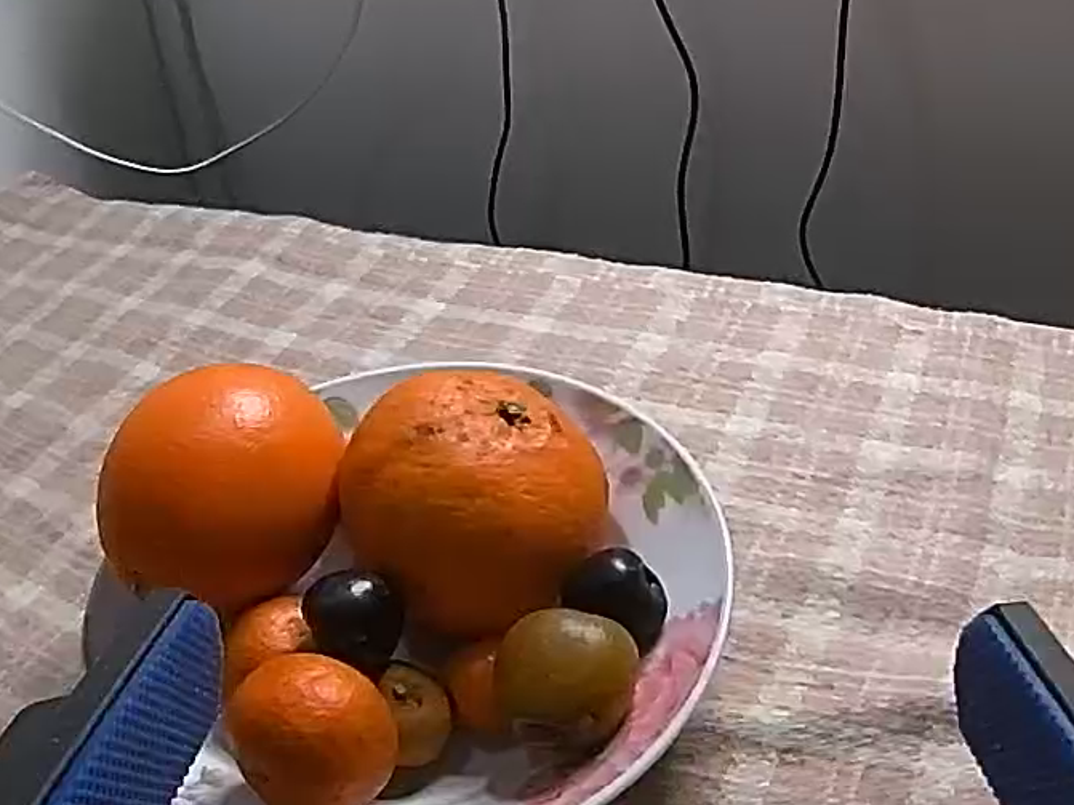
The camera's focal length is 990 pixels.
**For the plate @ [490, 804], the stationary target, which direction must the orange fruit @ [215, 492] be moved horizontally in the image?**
right

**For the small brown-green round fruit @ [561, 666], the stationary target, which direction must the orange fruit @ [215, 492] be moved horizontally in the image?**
right

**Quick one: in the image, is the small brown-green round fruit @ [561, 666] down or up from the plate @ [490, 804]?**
up

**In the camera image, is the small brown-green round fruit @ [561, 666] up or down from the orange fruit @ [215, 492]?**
down

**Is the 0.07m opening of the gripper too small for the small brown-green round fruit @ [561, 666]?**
no

